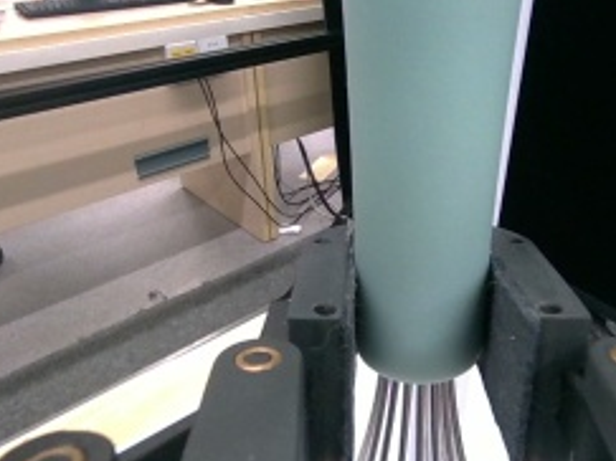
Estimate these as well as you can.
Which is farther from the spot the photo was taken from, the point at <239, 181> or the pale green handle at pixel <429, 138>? point at <239, 181>
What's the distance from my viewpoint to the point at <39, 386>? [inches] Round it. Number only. 57
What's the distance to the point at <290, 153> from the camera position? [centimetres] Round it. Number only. 227
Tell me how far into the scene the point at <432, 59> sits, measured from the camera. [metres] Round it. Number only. 0.07
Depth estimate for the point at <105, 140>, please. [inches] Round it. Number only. 58
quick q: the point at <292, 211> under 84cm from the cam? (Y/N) N
